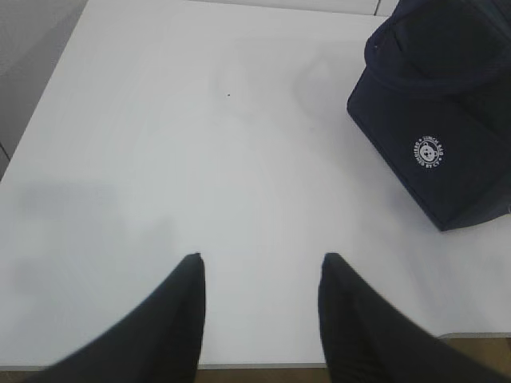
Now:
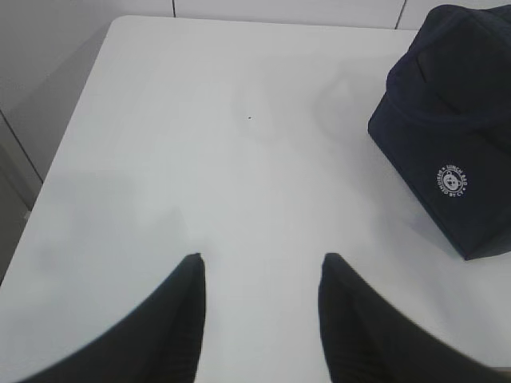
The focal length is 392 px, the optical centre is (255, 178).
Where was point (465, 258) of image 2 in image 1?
[441, 231]
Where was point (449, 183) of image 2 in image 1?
[426, 154]
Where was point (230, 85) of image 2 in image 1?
[209, 64]
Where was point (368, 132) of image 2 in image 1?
[347, 111]
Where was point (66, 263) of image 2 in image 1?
[34, 234]
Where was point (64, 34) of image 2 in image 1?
[38, 13]
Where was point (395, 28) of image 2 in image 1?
[374, 14]
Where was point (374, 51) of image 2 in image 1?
[354, 36]
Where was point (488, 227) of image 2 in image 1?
[463, 197]
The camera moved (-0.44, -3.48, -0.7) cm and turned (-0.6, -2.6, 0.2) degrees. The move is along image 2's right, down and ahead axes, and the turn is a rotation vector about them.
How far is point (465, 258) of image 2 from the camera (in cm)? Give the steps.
In image 1: (441, 231)
Lens distortion: small
Without the rotation = (441, 231) rotated by (0.6, 2.6, -0.2) degrees = (463, 227)
Shift in y = 227 - 258 = -31 px
Pixels from centre = 227 - 178 = 49 px
Depth = (focal length × move down - pixels from centre × move ahead) / shift = (392 × (-3.48) - 49 × (-0.7)) / (-31) = (-1364.16 - (-34.3)) / (-31) = -1329.86 / (-31) = 42.9 cm
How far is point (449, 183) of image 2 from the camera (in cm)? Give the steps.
In image 1: (426, 154)
Lens distortion: small
Without the rotation = (426, 154) rotated by (0.6, 2.6, -0.2) degrees = (448, 149)
Shift in y = 149 - 183 = -34 px
Pixels from centre = 149 - 178 = -29 px
Depth = (focal length × move down - pixels from centre × move ahead) / shift = (392 × (-3.48) - (-29) × (-0.7)) / (-34) = (-1364.16 - 20.3) / (-34) = -1384.46 / (-34) = 40.7 cm
